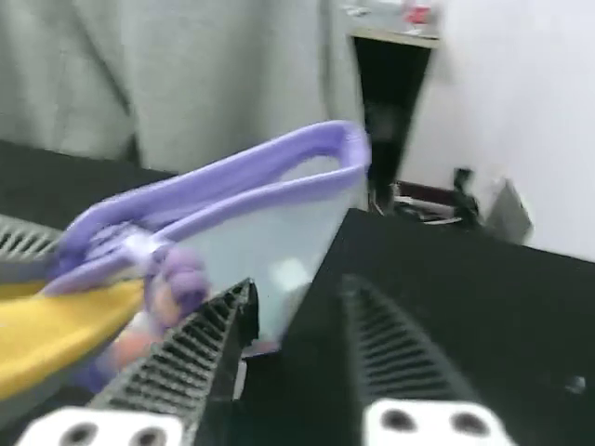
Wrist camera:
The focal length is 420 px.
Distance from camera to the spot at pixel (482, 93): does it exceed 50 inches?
Yep.
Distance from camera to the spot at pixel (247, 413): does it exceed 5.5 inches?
Yep.
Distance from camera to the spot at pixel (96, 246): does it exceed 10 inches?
Nope.
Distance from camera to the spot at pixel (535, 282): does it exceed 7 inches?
Yep.
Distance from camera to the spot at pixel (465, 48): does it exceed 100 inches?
Nope.
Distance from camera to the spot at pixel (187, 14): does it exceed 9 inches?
Yep.
